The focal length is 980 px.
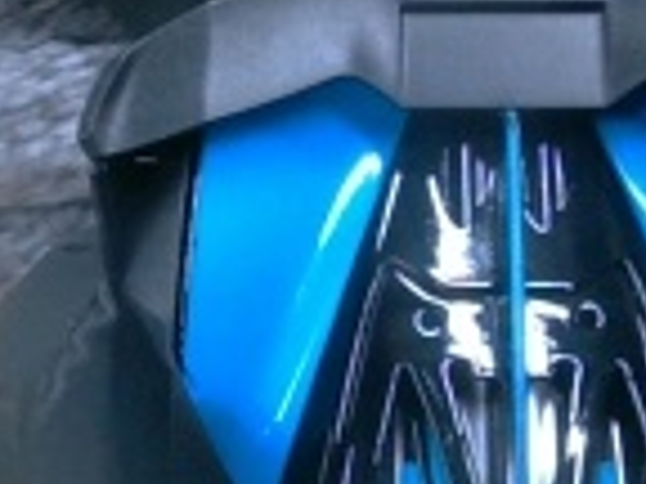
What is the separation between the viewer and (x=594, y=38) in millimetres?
73

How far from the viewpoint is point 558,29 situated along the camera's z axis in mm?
73

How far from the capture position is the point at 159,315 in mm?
75

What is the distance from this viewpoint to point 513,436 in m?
0.070

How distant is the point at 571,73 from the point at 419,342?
2.3 centimetres

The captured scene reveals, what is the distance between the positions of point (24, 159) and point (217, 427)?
46 millimetres

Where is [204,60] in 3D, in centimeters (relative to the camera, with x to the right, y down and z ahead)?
(-0.9, -1.4, 7.7)

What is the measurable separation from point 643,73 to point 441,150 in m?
0.016

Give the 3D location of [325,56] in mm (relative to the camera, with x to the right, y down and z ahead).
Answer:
(0, -14, 75)

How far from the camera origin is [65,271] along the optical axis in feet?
0.276

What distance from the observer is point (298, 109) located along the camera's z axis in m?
0.076

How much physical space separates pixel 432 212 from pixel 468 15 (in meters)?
0.015

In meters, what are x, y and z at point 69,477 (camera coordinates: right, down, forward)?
(-0.017, 0.016, 0.068)

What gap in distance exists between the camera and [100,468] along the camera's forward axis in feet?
0.244

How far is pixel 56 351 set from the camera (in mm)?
69

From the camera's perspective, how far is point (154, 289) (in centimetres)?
7.6
